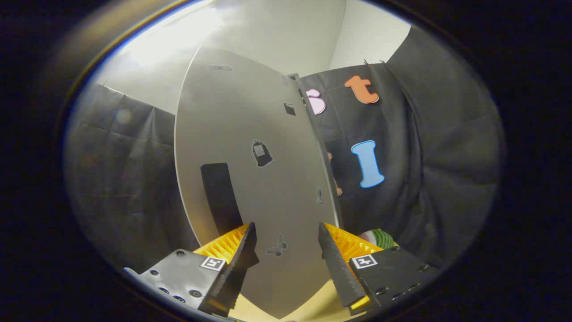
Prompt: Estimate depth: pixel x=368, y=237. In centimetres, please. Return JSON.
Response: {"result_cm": 57.1}

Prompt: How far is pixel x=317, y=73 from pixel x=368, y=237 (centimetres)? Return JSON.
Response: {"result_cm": 123.6}

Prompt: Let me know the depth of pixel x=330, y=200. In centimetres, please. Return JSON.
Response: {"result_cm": 39.3}

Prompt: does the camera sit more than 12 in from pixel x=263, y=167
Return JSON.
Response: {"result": false}

